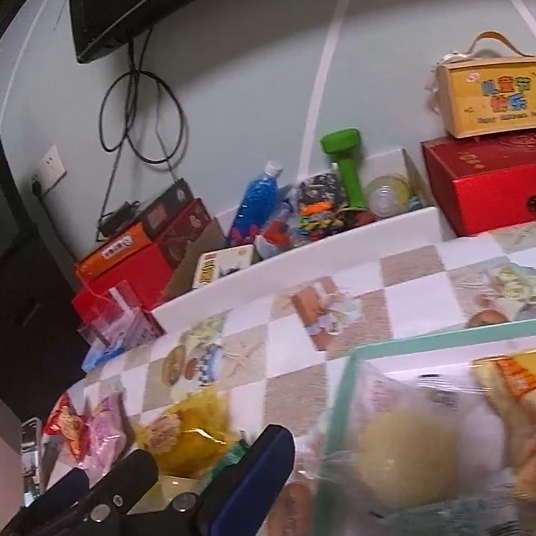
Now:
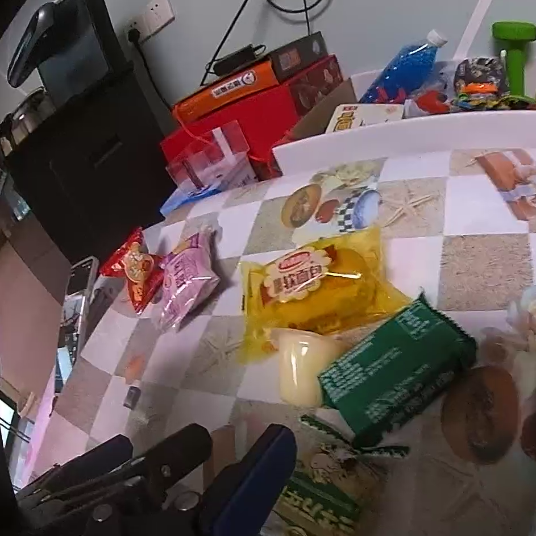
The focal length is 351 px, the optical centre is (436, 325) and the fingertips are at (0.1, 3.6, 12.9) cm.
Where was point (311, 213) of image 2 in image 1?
[180, 372]
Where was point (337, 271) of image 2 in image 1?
[186, 428]
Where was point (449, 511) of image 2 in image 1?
out of view
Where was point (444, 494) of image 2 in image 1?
out of view
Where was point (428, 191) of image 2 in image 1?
[255, 340]
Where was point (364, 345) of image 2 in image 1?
[208, 481]
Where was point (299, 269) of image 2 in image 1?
[163, 431]
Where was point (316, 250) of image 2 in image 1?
[171, 415]
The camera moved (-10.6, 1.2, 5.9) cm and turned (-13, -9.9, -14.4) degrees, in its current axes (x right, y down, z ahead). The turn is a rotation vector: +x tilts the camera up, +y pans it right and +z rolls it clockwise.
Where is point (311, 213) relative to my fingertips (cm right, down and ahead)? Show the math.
Match in image 1: (180, 372)
Lens distortion: too large to triangulate
Estimated depth ≈ 28.3 cm
Right of the camera ≈ -11.0 cm
Down from the camera ≈ -9.9 cm
Offset = (right, down, depth) − fingertips = (-11.0, -9.9, 28.3) − (0.1, 3.6, 12.9) = (-11.1, -13.5, 15.4) cm
Would the fingertips close on that exact spot? no
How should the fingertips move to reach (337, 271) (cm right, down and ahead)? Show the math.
Match in image 1: (186, 428)
Lens distortion: too large to triangulate
Estimated depth ≈ 18.8 cm
Right of the camera ≈ -5.5 cm
Down from the camera ≈ -3.0 cm
Offset = (right, down, depth) − fingertips = (-5.5, -3.0, 18.8) − (0.1, 3.6, 12.9) = (-5.6, -6.6, 5.9) cm
Would the fingertips close on that exact spot? no
